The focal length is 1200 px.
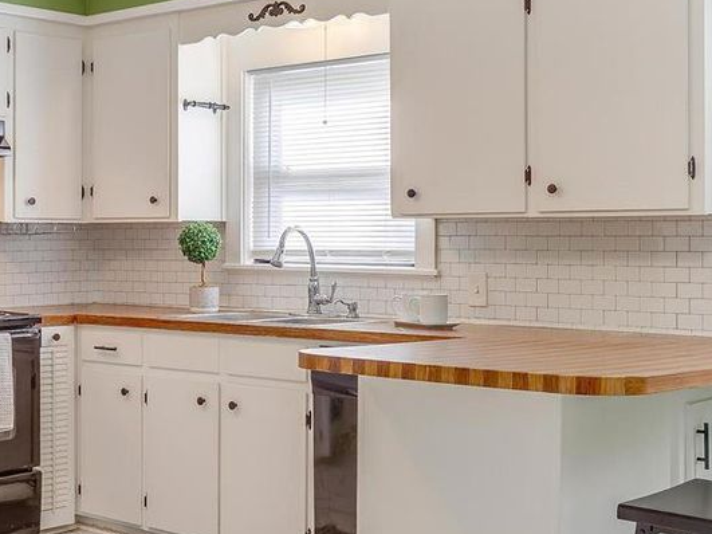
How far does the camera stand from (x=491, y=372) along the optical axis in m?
2.69

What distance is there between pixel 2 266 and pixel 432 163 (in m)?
2.25

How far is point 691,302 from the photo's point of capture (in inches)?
157

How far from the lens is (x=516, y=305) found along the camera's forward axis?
14.4ft

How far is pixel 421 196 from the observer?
13.9ft

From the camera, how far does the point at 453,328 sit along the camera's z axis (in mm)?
4269

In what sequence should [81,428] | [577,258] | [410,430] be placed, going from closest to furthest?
[410,430] < [577,258] < [81,428]

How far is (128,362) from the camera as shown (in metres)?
4.81

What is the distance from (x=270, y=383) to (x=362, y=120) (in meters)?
1.24

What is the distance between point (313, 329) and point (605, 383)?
5.58ft

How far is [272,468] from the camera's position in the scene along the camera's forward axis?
14.2 ft

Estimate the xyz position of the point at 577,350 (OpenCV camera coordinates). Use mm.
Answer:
(601, 228, 3321)

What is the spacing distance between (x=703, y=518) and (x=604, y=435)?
330mm

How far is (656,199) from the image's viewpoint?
3727 mm

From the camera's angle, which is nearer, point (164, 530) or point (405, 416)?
point (405, 416)

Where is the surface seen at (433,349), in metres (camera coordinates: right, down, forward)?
(0.21, 0.22, 3.21)

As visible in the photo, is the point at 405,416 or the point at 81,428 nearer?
the point at 405,416

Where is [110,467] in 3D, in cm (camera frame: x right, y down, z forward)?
(-101, 82, 489)

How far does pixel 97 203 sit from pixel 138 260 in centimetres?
41

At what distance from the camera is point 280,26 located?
4.70 metres

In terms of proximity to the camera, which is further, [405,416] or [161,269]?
[161,269]

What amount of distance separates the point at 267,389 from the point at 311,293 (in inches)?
24.7

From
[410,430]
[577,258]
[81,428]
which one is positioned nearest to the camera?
[410,430]
